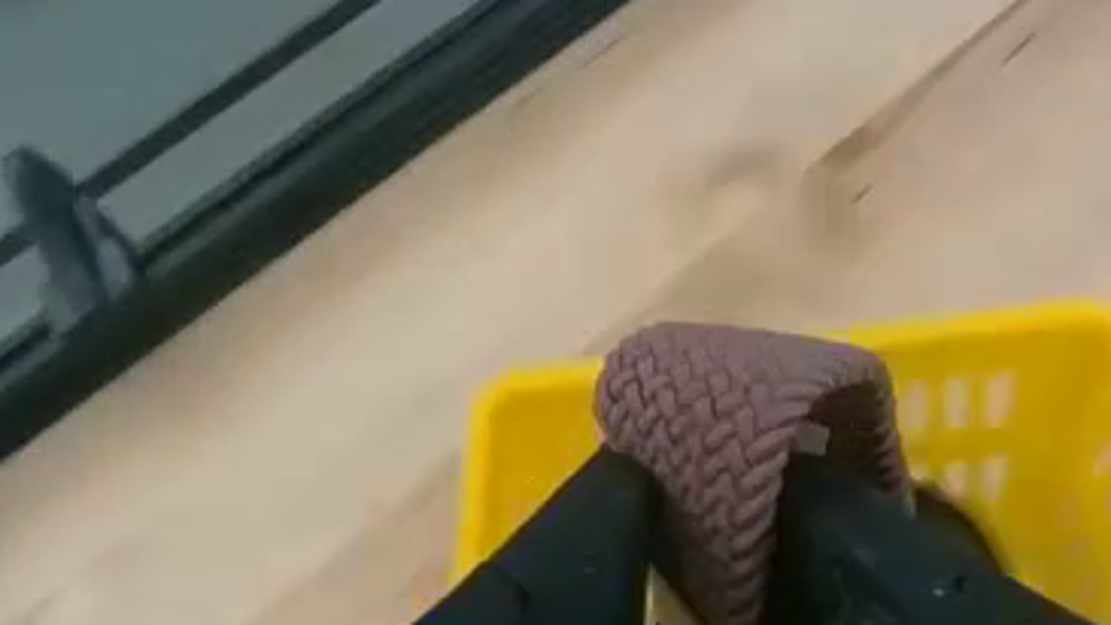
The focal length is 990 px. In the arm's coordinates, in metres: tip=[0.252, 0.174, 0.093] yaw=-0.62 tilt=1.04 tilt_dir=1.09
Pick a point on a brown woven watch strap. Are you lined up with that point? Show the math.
Brown woven watch strap: pixel (736, 462)
Where the gripper would land if it went straight down: (704, 474)
Gap right in the image: about 0.006 m
Gap up in the image: about -0.008 m
Image right, in the arm's axes = (cos(yaw), sin(yaw)) = (cos(-0.62), sin(-0.62)) = (0.814, -0.581)
Image up, in the arm's axes = (-sin(yaw), cos(yaw)) = (0.581, 0.814)
Move = gap right * image right + gap up * image up = 0.006 * (0.814, -0.581) + (-0.008) * (0.581, 0.814) = (0.000, -0.010) m
New position = tip + move = (0.252, 0.174) + (0.000, -0.010) = (0.252, 0.164) m
Length of the move = sqrt(0.000^2 + (-0.010)^2) = 0.010 m
Lined up (within 0.02 m)? 0.010 < 0.02, so yes
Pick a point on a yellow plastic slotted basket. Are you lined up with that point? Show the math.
Yellow plastic slotted basket: pixel (1063, 405)
Where the gripper would land if it went straight down: (704, 474)
Gap right in the image: about 0.054 m
Gap up in the image: about 0.035 m
Image right, in the arm's axes = (cos(yaw), sin(yaw)) = (cos(-0.62), sin(-0.62)) = (0.814, -0.581)
Image up, in the arm's axes = (-sin(yaw), cos(yaw)) = (0.581, 0.814)
Move = gap right * image right + gap up * image up = 0.054 * (0.814, -0.581) + 0.035 * (0.581, 0.814) = (0.064, -0.003) m
New position = tip + move = (0.252, 0.174) + (0.064, -0.003) = (0.316, 0.171) m
Length of the move = sqrt(0.064^2 + (-0.003)^2) = 0.064 m
Lined up (within 0.02 m)? 0.064 >= 0.02, so no
